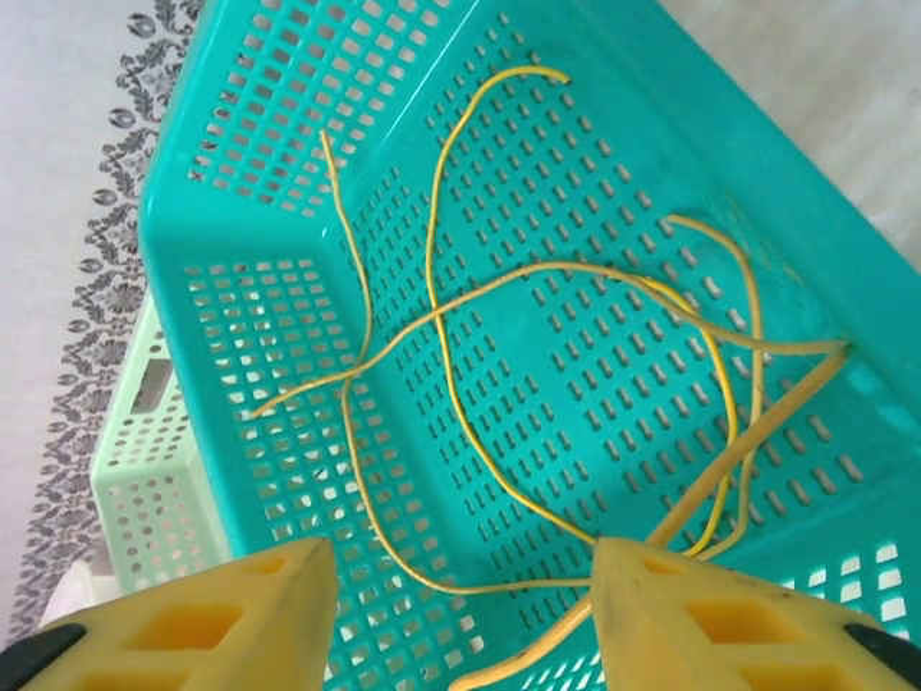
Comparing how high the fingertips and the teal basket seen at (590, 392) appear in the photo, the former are lower.
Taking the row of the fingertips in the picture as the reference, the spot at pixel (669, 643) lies below it.
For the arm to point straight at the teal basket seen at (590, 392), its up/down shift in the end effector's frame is 5.0 cm down.
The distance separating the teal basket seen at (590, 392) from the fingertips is 16.2 cm.
